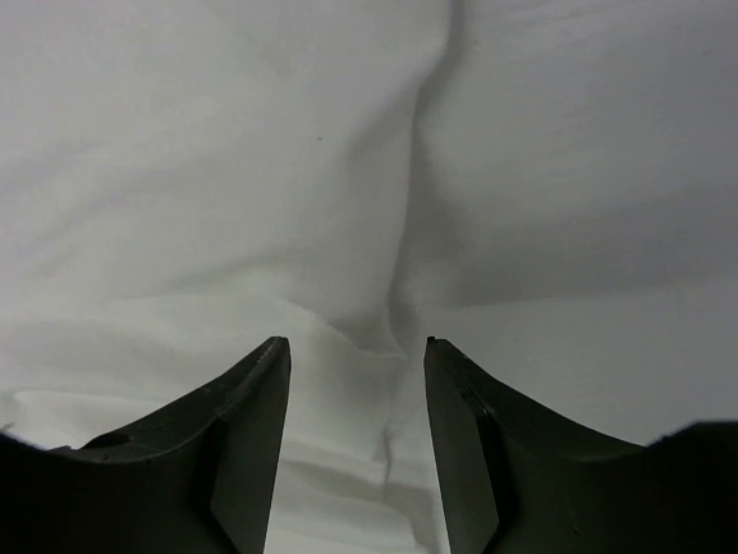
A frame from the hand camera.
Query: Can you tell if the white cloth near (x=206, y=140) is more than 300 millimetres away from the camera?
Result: no
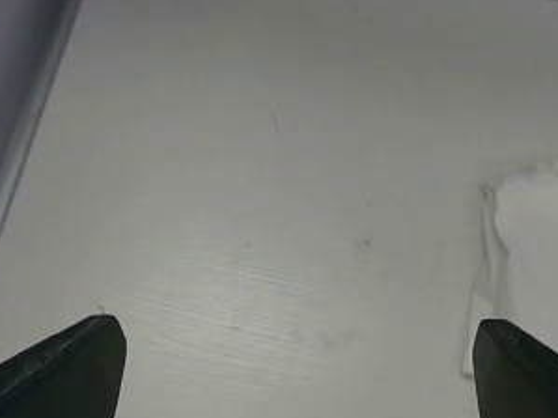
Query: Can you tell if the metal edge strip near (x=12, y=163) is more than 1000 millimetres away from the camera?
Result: no
